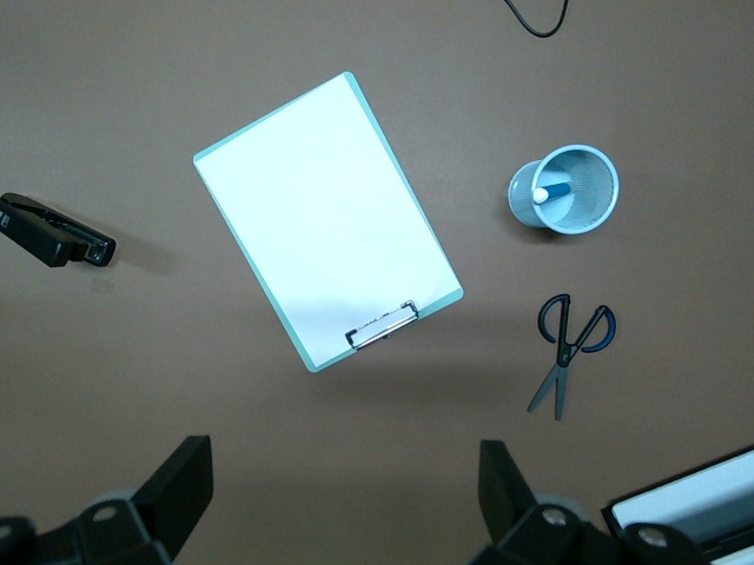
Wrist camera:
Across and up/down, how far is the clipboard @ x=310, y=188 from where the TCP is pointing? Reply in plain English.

Approximately 7.1 cm to the left and 13.0 cm up.

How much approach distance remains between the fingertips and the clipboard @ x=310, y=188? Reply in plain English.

That'd be 41.6 cm.

